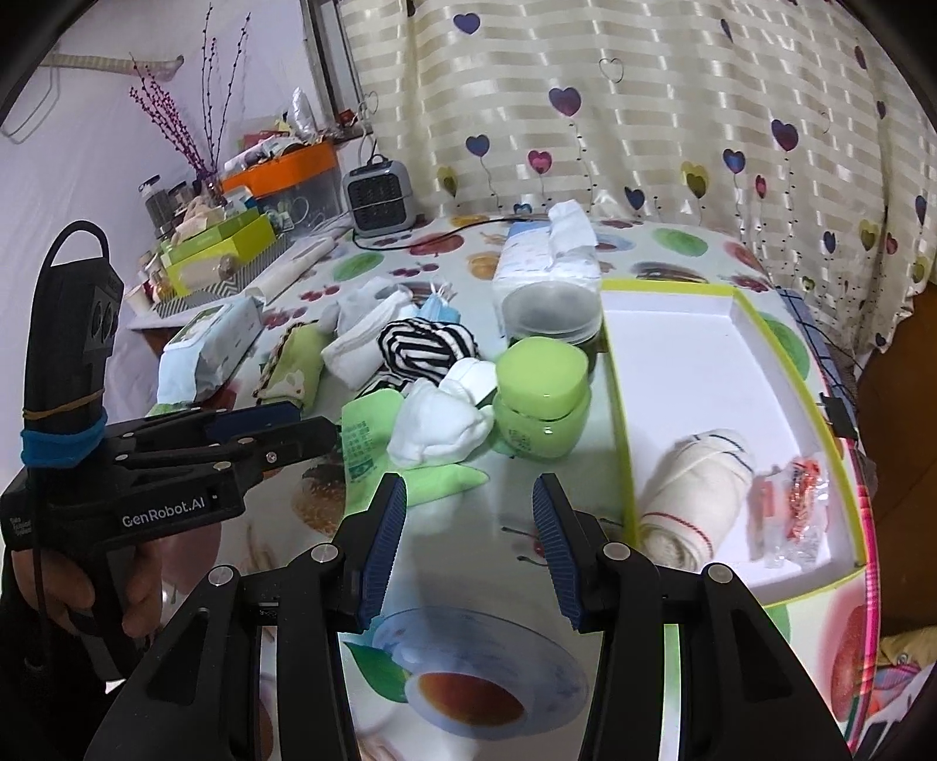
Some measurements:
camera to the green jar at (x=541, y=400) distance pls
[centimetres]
Approximately 17.9 cm
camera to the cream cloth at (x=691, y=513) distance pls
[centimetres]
Approximately 12.8 cm
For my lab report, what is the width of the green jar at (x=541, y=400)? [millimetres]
Approximately 54 mm
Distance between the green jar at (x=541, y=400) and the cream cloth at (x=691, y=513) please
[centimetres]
Approximately 9.2 cm
